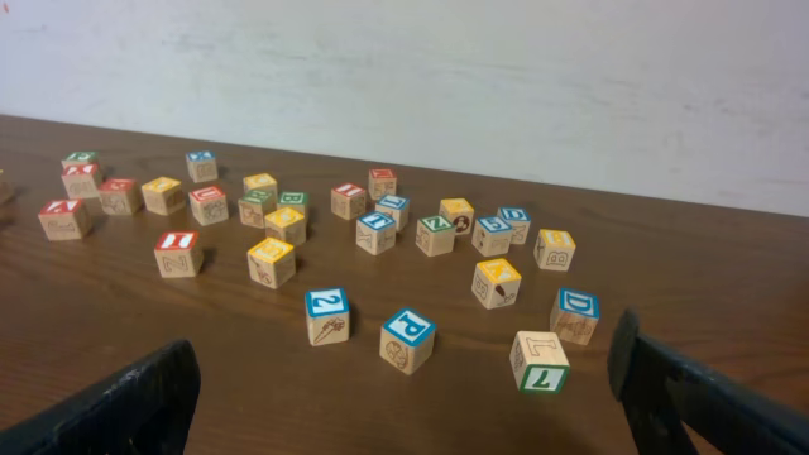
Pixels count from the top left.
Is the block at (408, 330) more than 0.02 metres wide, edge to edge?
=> yes
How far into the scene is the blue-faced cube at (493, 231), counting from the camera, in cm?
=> approximately 42.1 centimetres
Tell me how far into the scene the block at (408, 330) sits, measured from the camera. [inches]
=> approximately 11.5 inches
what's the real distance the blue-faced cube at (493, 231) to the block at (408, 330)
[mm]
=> approximately 171 millimetres
